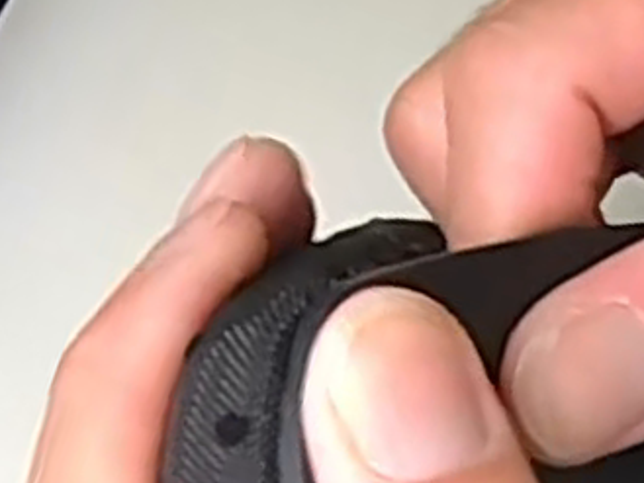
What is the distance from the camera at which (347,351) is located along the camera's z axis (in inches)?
5.52

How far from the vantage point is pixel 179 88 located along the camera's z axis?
46.7 centimetres

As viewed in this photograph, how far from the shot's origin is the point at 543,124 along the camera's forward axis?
174 millimetres

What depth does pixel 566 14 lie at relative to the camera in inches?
6.87

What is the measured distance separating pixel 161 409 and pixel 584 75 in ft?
0.224

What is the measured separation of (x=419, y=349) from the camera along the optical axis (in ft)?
0.465

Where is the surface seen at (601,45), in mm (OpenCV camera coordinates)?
(36, -25, 174)

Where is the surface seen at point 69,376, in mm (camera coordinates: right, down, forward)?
(-27, 15, 154)

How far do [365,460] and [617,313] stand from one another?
0.044 metres

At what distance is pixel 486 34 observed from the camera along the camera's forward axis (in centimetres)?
17.8

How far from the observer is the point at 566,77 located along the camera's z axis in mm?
174

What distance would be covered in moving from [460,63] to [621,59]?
0.021m

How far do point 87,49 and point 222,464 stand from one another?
34.5cm

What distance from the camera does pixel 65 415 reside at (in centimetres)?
15.2

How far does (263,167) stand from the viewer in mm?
184

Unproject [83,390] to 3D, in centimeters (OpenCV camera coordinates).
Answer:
(-2.5, 1.6, 15.3)
